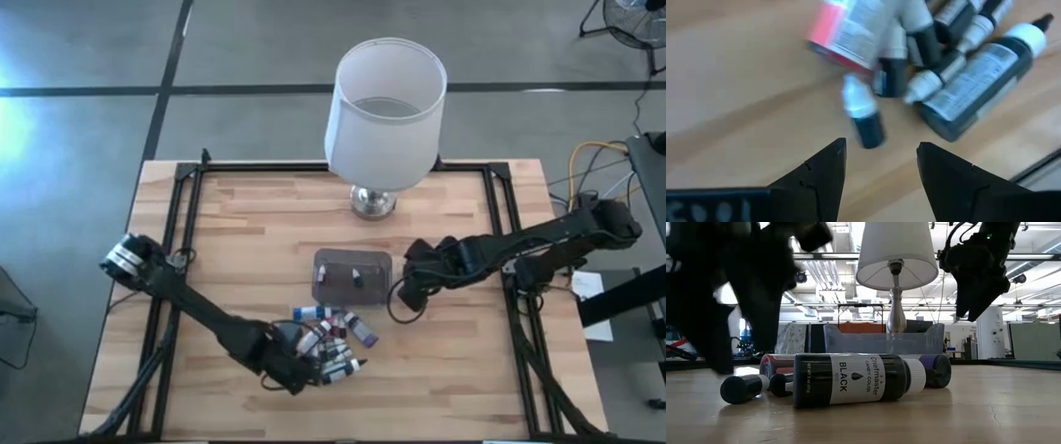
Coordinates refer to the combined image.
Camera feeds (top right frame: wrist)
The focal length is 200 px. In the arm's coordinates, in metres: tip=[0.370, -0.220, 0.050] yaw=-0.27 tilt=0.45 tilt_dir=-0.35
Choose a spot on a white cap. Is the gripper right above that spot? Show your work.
White cap: at (860, 101)
Where the gripper would land: (872, 136)
Offset right in the picture ≈ -0.006 m
Offset up in the picture ≈ 0.023 m
Picture right, in the arm's axes = (cos(yaw), sin(yaw)) = (cos(-0.27), sin(-0.27)) = (0.964, -0.267)
Picture up, in the arm's axes = (-sin(yaw), cos(yaw)) = (0.267, 0.964)
Move = offset right * picture right + offset up * picture up = -0.006 * (0.964, -0.267) + 0.023 * (0.267, 0.964) = (0.000, 0.024) m
Goal = tip + move = (0.370, -0.220) + (0.000, 0.024) = (0.370, -0.196) m
Length of the move = sqrt(0.000^2 + 0.024^2) = 0.024 m
Lined up (within 0.02 m)? 0.024 >= 0.02, so no
